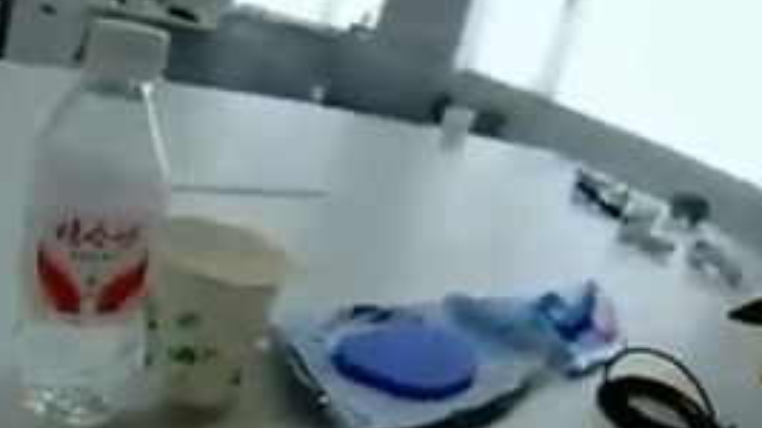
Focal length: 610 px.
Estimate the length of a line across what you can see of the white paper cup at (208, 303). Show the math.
Real size ≈ 9.4 cm
Endpoints: (180, 402), (230, 226)
Size in the image = √((230 − 180)² + (402 − 226)²) = 183 px
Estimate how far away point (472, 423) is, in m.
0.343
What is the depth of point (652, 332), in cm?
58.3
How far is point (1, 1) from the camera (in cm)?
257.9
